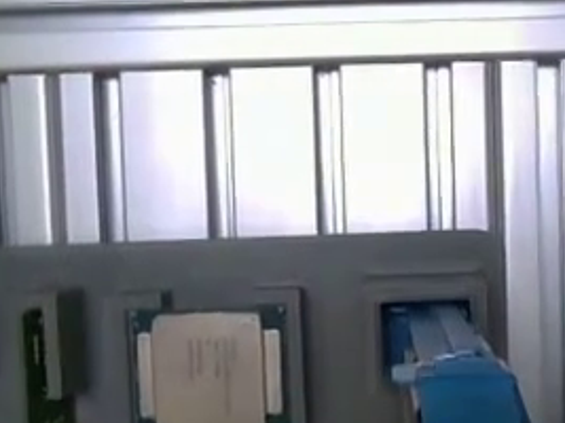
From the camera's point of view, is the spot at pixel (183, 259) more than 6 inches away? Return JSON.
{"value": true}

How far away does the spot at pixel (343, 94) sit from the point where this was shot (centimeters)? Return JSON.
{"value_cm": 30.0}

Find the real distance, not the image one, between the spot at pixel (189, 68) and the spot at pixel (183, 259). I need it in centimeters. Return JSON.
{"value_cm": 6.8}

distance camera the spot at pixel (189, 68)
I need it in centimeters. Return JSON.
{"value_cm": 30.8}

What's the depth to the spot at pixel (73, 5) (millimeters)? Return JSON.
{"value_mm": 314}

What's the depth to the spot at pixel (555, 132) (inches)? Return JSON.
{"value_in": 11.3}

